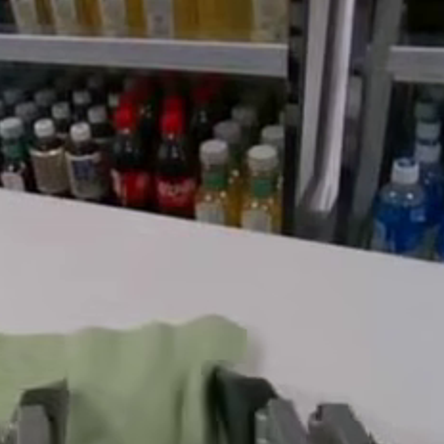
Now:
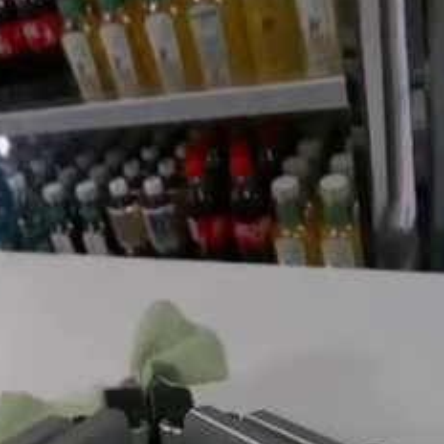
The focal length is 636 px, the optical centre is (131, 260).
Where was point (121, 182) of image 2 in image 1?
[48, 124]
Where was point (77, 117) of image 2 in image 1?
[9, 47]
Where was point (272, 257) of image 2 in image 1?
[194, 218]
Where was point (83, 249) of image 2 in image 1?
[1, 186]
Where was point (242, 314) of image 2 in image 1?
[145, 277]
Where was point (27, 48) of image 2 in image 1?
out of view
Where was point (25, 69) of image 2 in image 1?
out of view
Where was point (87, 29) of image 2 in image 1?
out of view
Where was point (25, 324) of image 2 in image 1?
out of view
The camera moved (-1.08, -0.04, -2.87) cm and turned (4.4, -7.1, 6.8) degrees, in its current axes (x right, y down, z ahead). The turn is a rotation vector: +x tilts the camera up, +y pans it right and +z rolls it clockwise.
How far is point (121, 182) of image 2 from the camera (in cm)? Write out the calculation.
Same point in image 1: (48, 124)
Lens distortion: small
With the camera's turn undone = (48, 124) rotated by (-4.4, 7.1, -6.8) degrees = (115, 181)
Parallax in x = 115 - 121 = -6 px, too small to triangulate
Depth ≈ 106.3 cm
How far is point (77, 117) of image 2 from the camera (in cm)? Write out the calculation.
Same point in image 1: (9, 47)
Lens distortion: small
With the camera's turn undone = (9, 47) rotated by (-4.4, 7.1, -6.8) degrees = (70, 114)
Parallax in x = 70 - 77 = -7 px, too small to triangulate
Depth ≈ 100.8 cm
